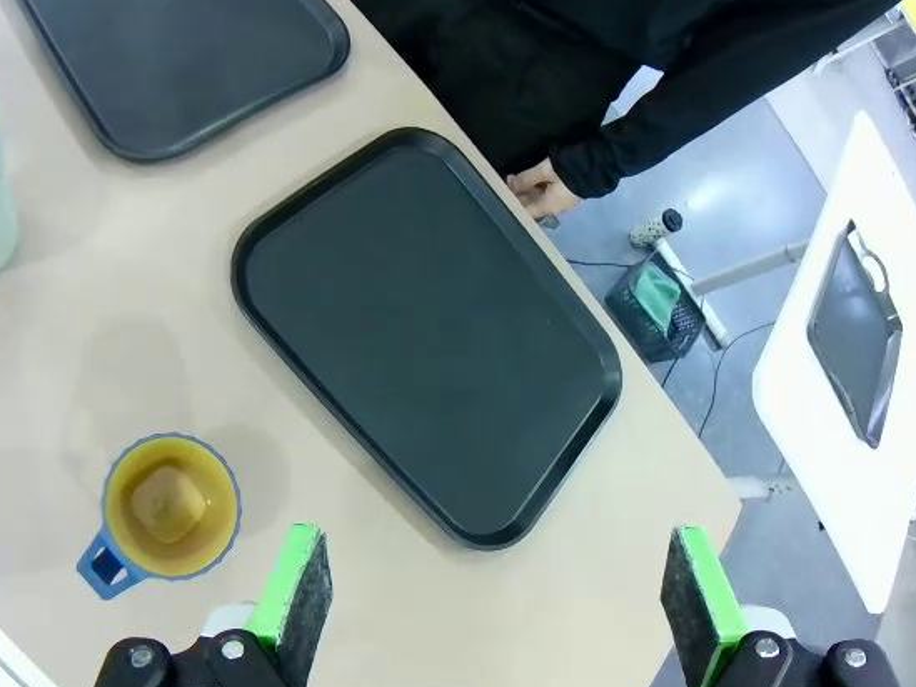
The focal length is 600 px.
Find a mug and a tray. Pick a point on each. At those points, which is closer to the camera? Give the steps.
Mug: pixel (169, 501), depth ~ 33.8 cm
Tray: pixel (399, 287), depth ~ 51.0 cm
Depths: 33.8 < 51.0
Closer: mug
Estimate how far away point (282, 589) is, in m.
0.104
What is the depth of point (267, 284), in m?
0.447
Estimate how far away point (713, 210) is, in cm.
233.4
